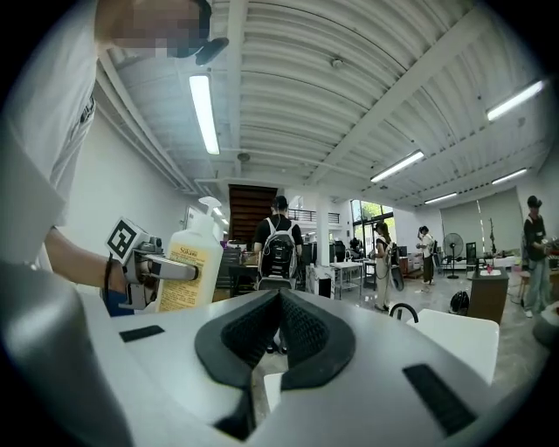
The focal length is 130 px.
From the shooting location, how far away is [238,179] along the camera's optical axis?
108.17 inches

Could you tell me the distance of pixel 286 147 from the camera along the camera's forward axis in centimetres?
213.3

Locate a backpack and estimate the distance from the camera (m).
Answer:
(278, 249), 1.190 m

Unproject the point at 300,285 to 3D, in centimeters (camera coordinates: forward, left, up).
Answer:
(290.5, -46.7, -147.3)

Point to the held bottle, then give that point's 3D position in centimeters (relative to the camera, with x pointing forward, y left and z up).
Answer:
[203,247], at (19.7, 12.5, -4.1)

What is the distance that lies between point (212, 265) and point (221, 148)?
87.35 inches

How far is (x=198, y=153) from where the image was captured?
7.077 feet

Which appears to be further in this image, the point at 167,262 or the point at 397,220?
the point at 397,220

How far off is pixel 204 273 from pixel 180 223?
4037mm

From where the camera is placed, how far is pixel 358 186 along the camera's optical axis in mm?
3386

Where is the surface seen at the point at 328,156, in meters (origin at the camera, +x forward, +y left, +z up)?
(2.272, -0.924, 1.245)

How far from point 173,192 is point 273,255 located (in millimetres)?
3307

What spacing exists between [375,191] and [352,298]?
3135 millimetres

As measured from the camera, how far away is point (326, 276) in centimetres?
237.4

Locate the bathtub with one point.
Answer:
(450, 336)

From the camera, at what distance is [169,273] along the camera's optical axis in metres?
0.159

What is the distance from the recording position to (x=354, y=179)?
304.1 centimetres

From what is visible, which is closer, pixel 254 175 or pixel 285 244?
pixel 285 244

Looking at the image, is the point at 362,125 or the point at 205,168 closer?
the point at 362,125

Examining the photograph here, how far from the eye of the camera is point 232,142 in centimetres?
178.6
